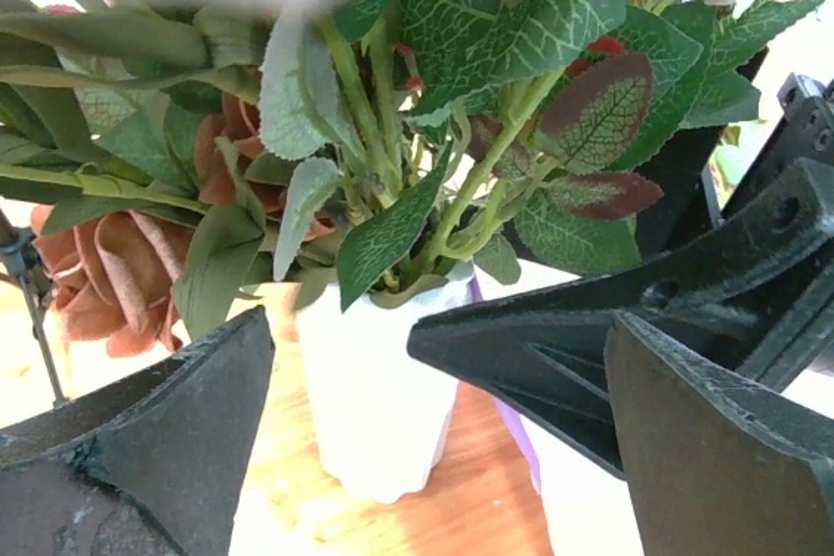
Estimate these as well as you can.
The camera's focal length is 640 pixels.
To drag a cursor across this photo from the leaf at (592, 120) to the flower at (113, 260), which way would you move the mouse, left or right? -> left
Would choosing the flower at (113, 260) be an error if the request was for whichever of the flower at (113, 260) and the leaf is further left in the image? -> no
